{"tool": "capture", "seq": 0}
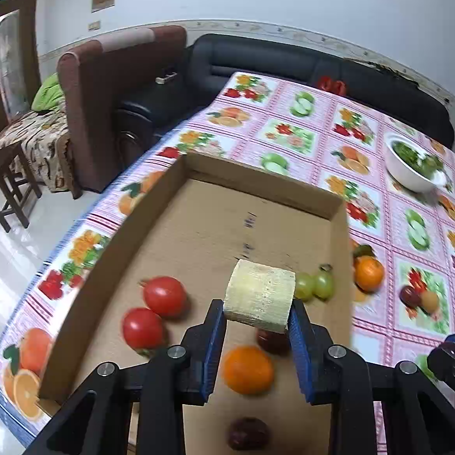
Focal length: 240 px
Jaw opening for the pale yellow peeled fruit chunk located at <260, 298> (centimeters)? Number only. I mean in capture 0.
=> 3.1
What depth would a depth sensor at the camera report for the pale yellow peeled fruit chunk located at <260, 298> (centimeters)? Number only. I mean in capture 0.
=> 10.8
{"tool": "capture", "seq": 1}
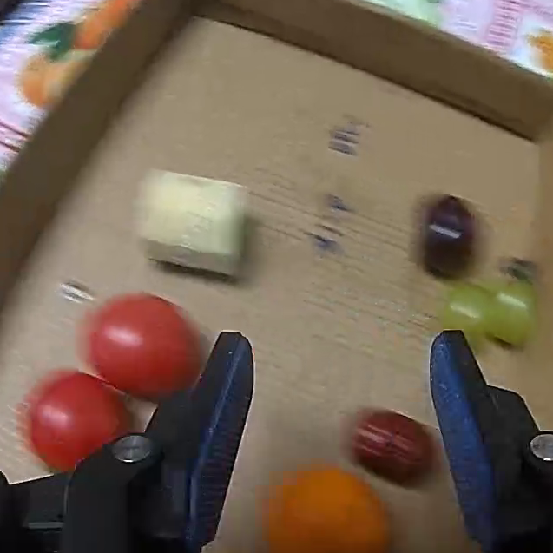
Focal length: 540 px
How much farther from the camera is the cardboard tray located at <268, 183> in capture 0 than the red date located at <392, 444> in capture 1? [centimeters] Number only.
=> 11.7
